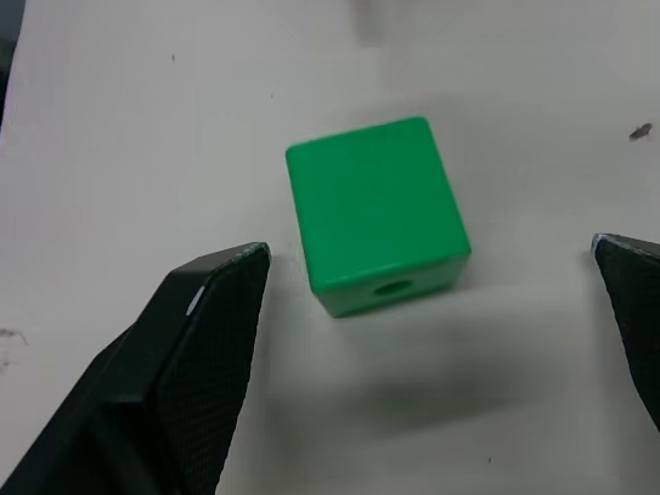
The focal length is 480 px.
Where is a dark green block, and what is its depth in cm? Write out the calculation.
Position in the image: (382, 229)
Edges: (302, 234), (452, 197)
Apparent size = √((452 − 302)² + (234 − 197)²) = 154 px
Physical size ≈ 2.8 cm
Distance from the camera = focal length × physical size / apparent size = 480 × 2.8 / 154 = 8.7 cm
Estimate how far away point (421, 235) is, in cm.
8.4
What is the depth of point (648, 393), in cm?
8.0
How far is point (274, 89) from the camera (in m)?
0.125
